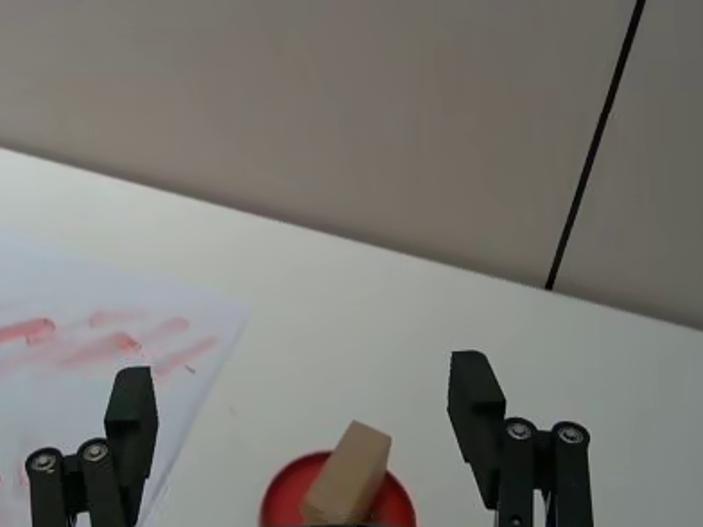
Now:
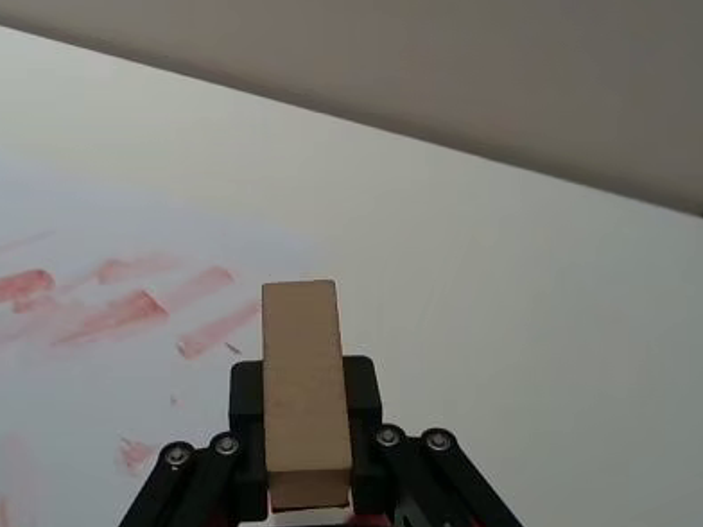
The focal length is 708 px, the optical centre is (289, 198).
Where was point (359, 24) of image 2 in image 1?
[284, 153]
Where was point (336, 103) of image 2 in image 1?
[267, 213]
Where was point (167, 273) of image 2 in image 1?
[140, 320]
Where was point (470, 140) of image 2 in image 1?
[368, 239]
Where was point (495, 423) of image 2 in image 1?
[378, 418]
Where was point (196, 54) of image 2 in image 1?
[160, 177]
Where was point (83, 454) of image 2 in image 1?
[78, 436]
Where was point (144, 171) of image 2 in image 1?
[122, 252]
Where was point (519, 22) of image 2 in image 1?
[395, 151]
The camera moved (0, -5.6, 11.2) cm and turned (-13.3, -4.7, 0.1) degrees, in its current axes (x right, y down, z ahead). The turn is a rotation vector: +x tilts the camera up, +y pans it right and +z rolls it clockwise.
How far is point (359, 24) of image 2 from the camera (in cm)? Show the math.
In image 1: (284, 153)
Lens distortion: small
Corrected for the turn = (284, 153) rotated by (13.3, 4.7, -0.1) degrees = (343, -18)
Disparity in y = -18 - 24 = -42 px
Pixels from centre = -18 - 198 = -216 px
Depth = (focal length × move down - pixels from centre × move ahead) / disparity = (708 × (-5.6) - (-216) × 11.2) / (-42) = (-3964.8 - (-2419.2)) / (-42) = -1545.6 / (-42) = 36.8 cm
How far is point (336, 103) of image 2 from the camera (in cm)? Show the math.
In image 1: (267, 213)
Lens distortion: small
Corrected for the turn = (267, 213) rotated by (13.3, 4.7, -0.1) degrees = (325, 46)
Disparity in y = 46 - 103 = -57 px
Pixels from centre = 46 - 198 = -152 px
Depth = (focal length × move down - pixels from centre × move ahead) / disparity = (708 × (-5.6) - (-152) × 11.2) / (-57) = (-3964.8 - (-1702.4)) / (-57) = -2262.4 / (-57) = 39.7 cm
